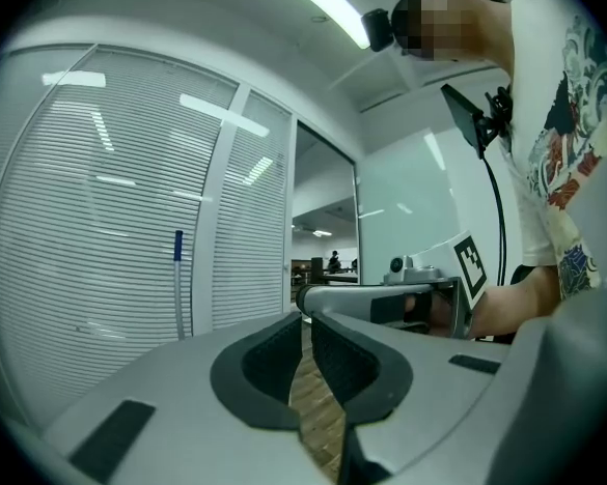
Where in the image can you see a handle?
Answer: 177,285
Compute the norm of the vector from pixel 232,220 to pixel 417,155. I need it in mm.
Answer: 1726
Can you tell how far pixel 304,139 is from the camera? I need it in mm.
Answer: 1454
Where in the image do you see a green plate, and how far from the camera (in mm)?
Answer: No green plate in view
